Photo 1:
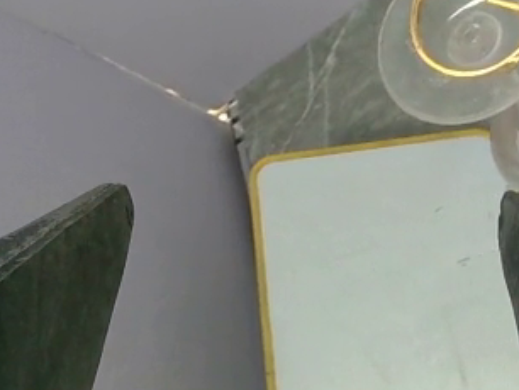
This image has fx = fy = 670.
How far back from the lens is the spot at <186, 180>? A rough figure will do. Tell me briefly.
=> Looks like 72 cm.
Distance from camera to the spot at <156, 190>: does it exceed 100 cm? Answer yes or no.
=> no
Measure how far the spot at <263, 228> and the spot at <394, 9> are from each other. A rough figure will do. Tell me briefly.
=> approx 31 cm
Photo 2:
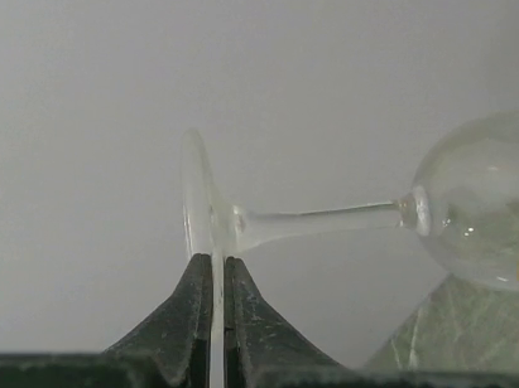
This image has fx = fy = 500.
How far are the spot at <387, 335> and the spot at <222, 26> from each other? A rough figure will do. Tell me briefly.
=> My estimate is 48 cm.
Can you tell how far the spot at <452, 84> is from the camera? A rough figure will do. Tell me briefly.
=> The camera is 43 cm from the spot at <452, 84>.
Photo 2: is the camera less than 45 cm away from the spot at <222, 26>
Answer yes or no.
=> yes
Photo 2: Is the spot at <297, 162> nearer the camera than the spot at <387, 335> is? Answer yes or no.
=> yes
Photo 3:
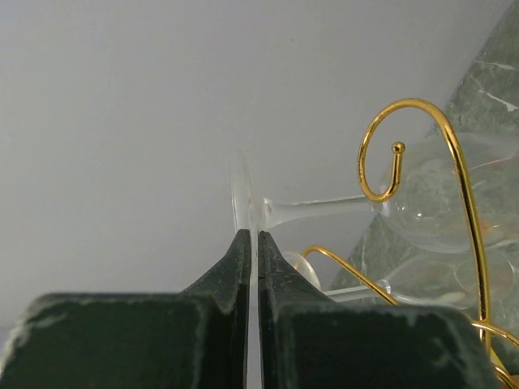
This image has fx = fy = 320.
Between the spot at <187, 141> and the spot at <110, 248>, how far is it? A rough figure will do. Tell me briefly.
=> Somewhere around 22 cm.
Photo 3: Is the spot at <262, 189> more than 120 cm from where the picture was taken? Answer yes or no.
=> no
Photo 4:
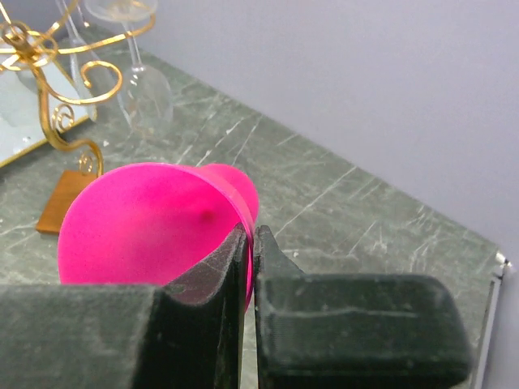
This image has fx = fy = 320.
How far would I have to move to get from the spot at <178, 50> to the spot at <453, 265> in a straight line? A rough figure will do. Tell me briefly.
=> Approximately 75 cm.
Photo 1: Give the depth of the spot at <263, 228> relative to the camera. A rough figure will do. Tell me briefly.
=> Looks like 53 cm.
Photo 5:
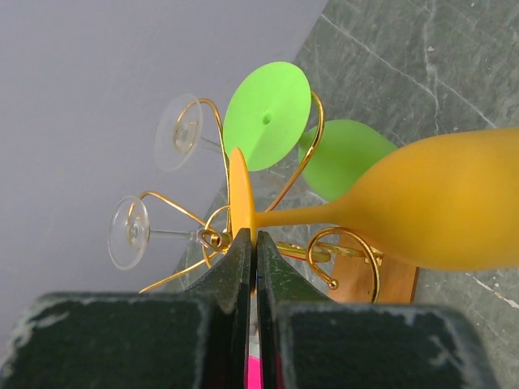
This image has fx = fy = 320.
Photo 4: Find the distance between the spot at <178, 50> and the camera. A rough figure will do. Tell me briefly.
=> 74 cm.
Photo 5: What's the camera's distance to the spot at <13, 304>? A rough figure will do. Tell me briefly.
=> It's 57 cm away.
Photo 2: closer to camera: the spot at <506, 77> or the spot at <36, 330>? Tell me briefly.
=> The spot at <506, 77> is the nearer one.
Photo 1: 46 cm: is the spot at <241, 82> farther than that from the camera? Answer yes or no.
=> yes
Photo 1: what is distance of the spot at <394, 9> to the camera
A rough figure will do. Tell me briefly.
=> Maybe 24 cm.
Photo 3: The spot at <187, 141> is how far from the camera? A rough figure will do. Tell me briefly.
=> 43 cm from the camera.
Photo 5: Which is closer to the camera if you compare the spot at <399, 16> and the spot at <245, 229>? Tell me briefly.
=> The spot at <245, 229>, it seems.
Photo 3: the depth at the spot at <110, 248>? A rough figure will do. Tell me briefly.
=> I'd estimate 50 cm.
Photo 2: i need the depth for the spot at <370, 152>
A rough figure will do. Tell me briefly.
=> Maybe 46 cm.
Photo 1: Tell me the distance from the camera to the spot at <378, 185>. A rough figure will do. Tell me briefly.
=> Roughly 54 cm from the viewpoint.
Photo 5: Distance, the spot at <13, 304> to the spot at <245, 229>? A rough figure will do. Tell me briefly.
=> Best guess: 64 cm.
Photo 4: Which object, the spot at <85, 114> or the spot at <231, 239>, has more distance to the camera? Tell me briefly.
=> The spot at <85, 114>, it's more distant.
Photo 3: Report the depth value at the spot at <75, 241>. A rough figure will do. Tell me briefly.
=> The camera is 48 cm from the spot at <75, 241>.
